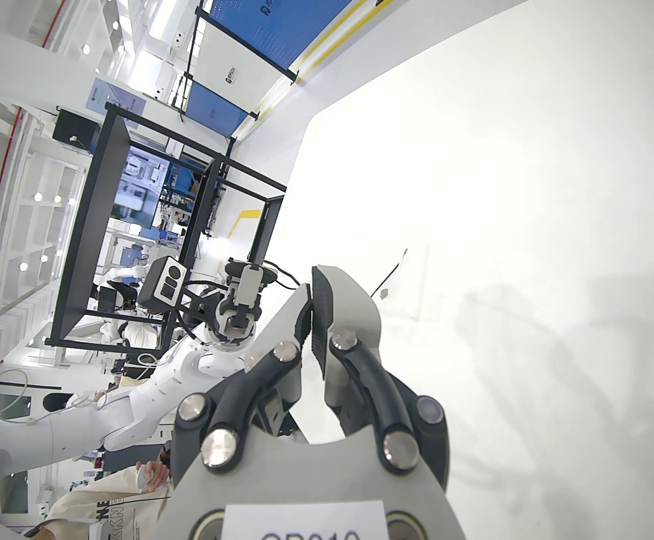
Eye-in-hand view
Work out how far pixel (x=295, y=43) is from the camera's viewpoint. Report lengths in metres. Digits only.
2.63
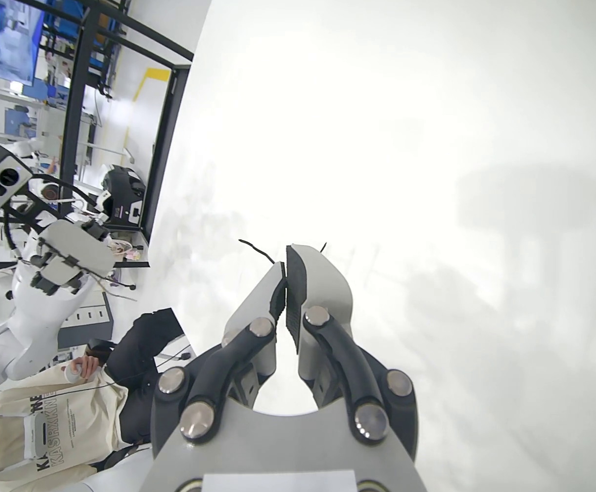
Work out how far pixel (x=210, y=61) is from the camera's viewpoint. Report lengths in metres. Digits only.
0.39
